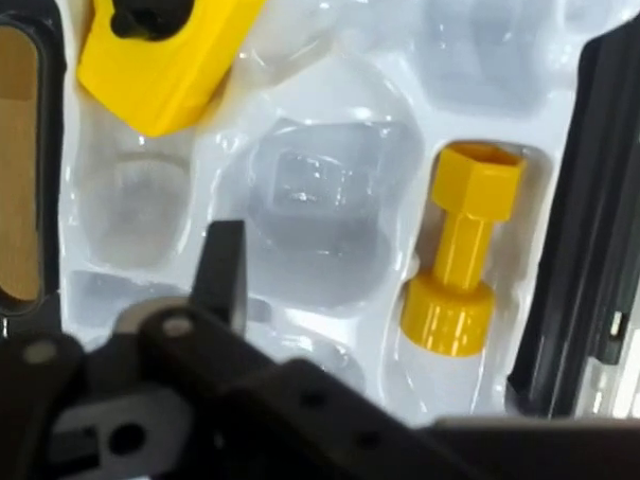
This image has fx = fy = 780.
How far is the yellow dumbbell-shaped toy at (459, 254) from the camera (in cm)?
25.0
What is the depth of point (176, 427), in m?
0.116
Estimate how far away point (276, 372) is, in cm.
9.7
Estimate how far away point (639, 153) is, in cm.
23.4
